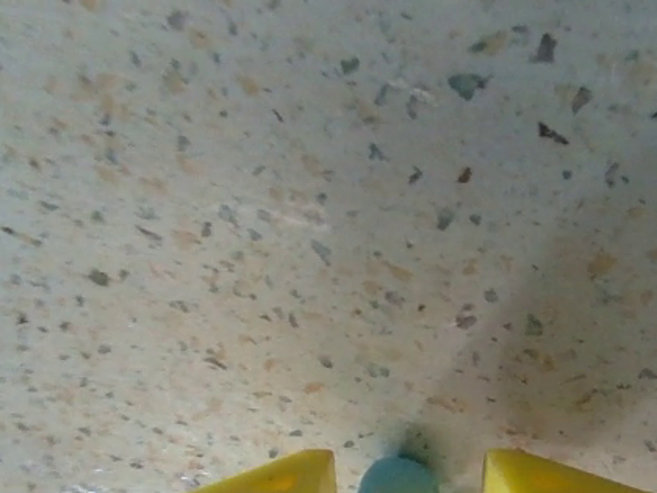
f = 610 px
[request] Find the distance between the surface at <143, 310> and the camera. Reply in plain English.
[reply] From the viewpoint of this photo, the surface at <143, 310> is 10.9 cm away.
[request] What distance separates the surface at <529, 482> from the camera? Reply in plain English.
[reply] The surface at <529, 482> lies at roughly 7.4 cm from the camera.
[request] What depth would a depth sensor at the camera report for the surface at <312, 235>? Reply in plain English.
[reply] The surface at <312, 235> is at a depth of 9.1 cm.
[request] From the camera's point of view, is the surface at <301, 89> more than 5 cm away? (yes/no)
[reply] Yes.
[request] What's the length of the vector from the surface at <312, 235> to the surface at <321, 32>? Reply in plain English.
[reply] The actual distance between the surface at <312, 235> and the surface at <321, 32> is close to 2.9 cm.
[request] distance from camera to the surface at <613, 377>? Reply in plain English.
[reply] The z-distance from the camera to the surface at <613, 377> is 8.5 cm.
